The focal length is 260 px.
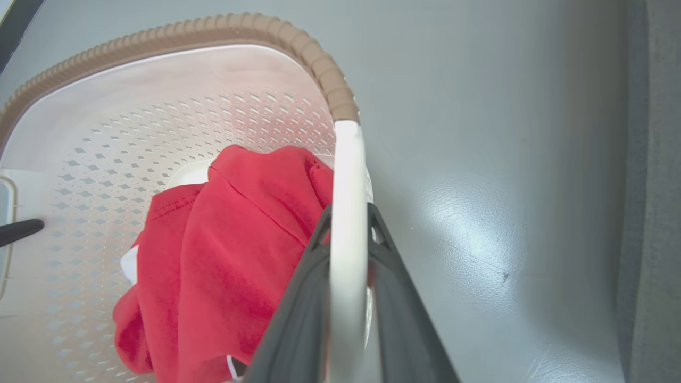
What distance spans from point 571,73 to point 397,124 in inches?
7.77

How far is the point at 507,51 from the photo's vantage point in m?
0.30

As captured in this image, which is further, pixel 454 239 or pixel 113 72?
pixel 454 239

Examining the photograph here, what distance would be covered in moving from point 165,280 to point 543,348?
0.37 meters

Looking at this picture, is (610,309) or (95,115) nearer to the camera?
(95,115)

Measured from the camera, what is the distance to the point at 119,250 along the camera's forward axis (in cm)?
24.8

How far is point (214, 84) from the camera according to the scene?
0.609ft

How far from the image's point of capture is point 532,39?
0.967ft

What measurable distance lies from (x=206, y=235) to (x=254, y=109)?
106 millimetres

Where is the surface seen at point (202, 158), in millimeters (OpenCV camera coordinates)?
(-145, -34, 274)

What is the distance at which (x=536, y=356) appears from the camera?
0.27m

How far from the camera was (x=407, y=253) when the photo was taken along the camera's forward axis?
12.56 inches

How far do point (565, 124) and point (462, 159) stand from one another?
112 millimetres

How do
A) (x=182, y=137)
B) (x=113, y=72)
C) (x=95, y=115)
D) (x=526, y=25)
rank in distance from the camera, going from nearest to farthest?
(x=113, y=72) → (x=95, y=115) → (x=182, y=137) → (x=526, y=25)

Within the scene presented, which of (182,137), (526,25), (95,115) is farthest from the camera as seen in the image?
(526,25)

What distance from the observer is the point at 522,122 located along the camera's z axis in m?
0.29

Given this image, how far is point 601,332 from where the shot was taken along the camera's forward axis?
0.25m

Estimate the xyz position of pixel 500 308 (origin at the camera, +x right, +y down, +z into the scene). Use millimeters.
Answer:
(179, 132, 287)

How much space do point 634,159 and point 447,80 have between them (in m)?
0.20

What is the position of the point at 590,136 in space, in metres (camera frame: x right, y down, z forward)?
(0.268, -0.057, 0.270)

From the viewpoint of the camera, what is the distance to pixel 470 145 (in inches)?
12.07

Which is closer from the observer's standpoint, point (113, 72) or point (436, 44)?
point (113, 72)

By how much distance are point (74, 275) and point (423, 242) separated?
0.35 metres
